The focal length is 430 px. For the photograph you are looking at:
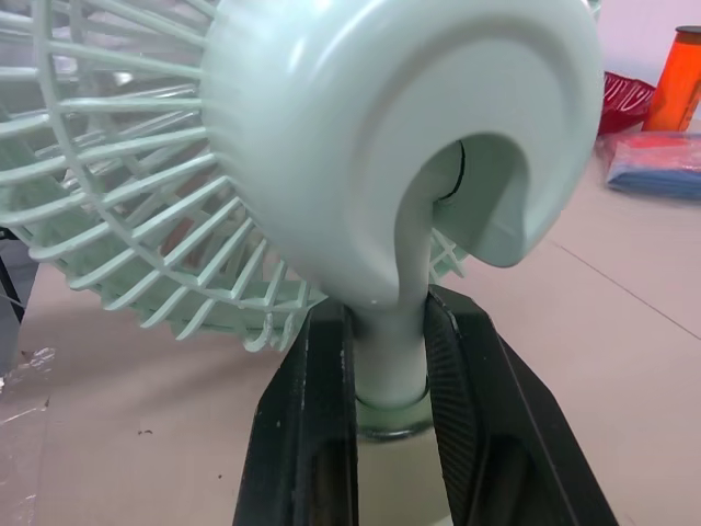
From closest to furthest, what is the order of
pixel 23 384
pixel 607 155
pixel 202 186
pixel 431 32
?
pixel 431 32, pixel 202 186, pixel 23 384, pixel 607 155

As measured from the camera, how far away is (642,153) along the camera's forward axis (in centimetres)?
39.9

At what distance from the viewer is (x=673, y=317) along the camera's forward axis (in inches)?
10.30

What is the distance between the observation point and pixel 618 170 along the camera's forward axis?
392mm

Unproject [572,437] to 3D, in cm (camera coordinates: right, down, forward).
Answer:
(3.2, 2.5, 6.1)

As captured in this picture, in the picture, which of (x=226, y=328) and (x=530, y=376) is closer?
(x=530, y=376)

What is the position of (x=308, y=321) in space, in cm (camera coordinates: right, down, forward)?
(-0.8, 1.0, 7.6)

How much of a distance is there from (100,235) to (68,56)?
2.7cm

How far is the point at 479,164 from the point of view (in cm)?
6.5

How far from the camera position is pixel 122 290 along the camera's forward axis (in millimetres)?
78

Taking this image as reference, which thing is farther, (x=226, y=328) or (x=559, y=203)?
(x=226, y=328)

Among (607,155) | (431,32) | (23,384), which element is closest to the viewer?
(431,32)

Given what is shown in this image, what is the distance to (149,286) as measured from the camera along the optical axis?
0.077 metres

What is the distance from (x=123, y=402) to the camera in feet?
0.749

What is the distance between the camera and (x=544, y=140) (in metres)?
0.061

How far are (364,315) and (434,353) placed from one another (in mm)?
15

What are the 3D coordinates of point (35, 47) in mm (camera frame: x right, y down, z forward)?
(-44, -30, 59)

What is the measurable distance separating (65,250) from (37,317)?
0.911 feet

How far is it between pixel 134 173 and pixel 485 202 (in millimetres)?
59

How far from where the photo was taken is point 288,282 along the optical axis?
9.1 cm

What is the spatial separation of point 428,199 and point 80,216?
0.059 meters

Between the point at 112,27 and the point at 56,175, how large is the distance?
0.028 m

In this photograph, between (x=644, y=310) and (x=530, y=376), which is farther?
(x=644, y=310)
